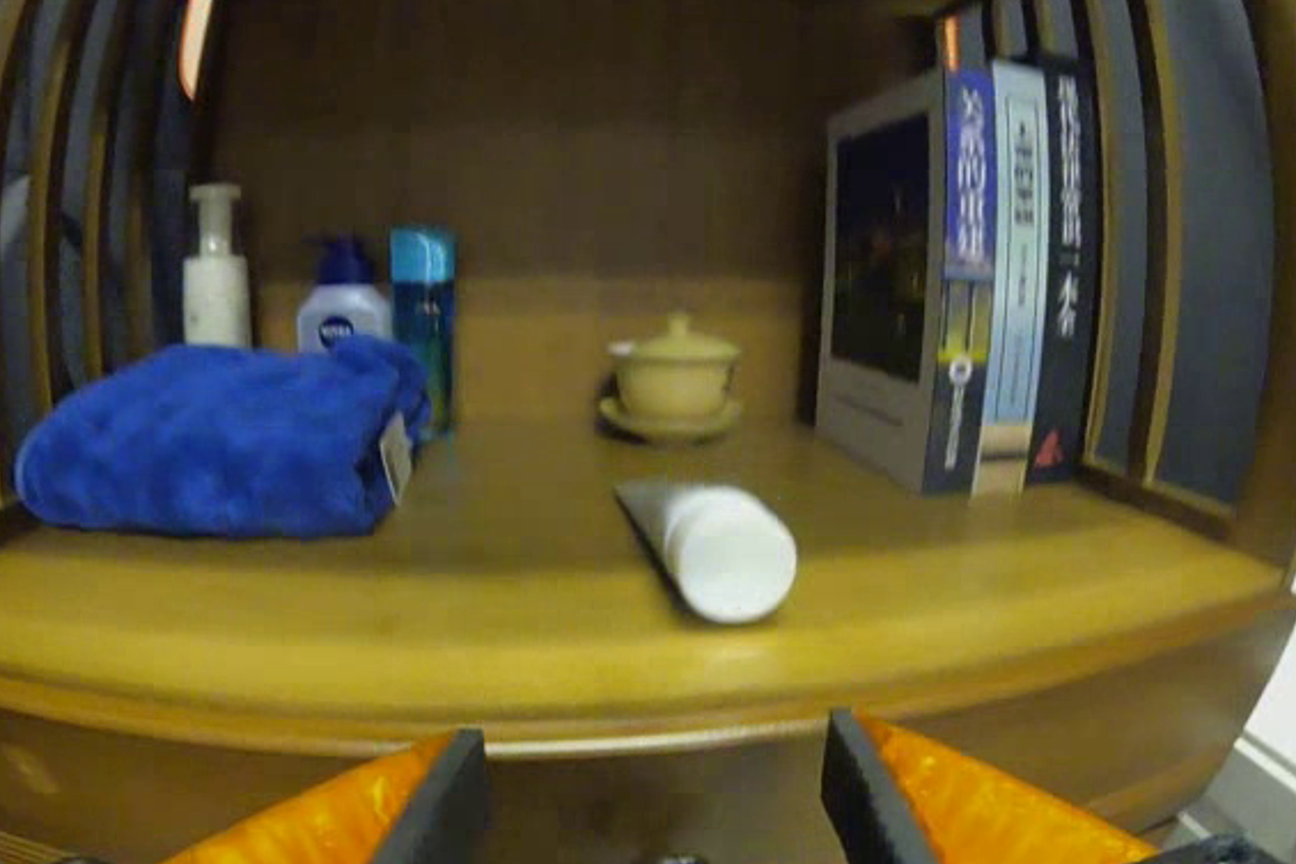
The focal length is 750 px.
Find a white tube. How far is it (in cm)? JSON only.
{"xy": [709, 546], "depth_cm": 22.3}
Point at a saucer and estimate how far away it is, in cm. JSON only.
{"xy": [673, 429], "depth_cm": 45.5}
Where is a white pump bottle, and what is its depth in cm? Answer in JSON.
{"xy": [216, 266], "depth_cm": 42.0}
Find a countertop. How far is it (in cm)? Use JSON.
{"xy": [537, 592], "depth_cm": 25.7}
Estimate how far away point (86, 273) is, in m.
0.311
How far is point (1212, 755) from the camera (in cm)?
22.5
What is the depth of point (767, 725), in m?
0.177
